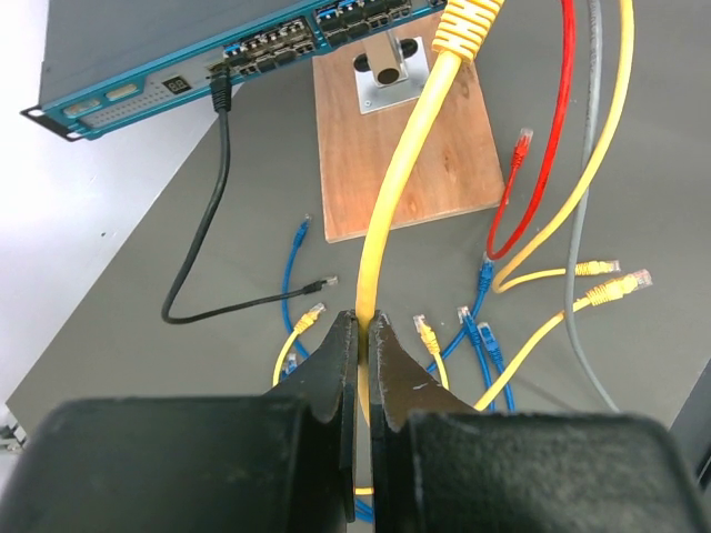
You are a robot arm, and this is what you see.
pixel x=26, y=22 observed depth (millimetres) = 449
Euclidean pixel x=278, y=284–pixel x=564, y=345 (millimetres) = 339
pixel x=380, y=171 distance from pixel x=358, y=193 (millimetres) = 40
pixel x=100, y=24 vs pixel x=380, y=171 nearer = pixel x=100, y=24
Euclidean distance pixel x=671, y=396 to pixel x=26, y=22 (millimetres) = 742
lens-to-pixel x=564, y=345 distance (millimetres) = 437
